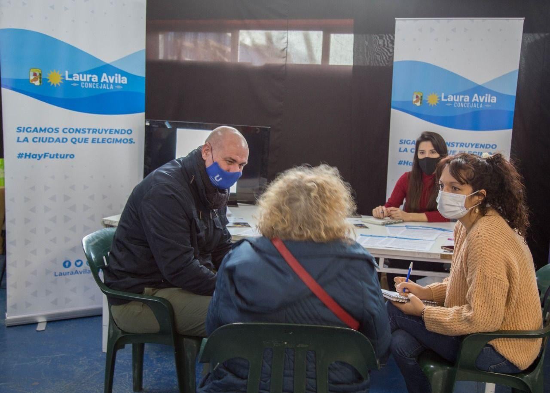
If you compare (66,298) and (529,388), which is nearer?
(529,388)

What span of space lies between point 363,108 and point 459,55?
897mm

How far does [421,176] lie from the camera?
3.46 m

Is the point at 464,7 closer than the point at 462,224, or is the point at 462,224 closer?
the point at 462,224

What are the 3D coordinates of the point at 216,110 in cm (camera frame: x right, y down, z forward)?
(-54, -80, 441)

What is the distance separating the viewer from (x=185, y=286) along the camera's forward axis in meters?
2.07

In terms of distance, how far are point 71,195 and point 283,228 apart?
2.49m

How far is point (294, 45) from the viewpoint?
14.1ft

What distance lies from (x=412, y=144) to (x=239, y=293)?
10.1 feet

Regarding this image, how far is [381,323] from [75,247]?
8.83ft

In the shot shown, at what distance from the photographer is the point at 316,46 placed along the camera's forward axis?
4285 millimetres

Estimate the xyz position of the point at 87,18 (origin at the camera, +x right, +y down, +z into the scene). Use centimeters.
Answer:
(-131, -123, 330)

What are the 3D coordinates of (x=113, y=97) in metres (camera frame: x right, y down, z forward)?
(-1.17, -0.72, 3.46)

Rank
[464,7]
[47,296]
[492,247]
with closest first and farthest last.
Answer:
1. [492,247]
2. [47,296]
3. [464,7]

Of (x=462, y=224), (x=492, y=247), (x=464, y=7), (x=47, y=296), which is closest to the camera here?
(x=492, y=247)

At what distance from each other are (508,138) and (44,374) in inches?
150

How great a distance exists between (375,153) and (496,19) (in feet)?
4.77

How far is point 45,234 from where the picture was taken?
10.9 ft

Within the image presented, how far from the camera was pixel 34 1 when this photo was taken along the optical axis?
3.15 metres

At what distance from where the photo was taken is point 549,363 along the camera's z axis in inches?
118

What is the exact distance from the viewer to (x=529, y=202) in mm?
4227

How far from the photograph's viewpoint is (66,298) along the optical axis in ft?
11.3

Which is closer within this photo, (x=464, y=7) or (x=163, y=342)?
(x=163, y=342)
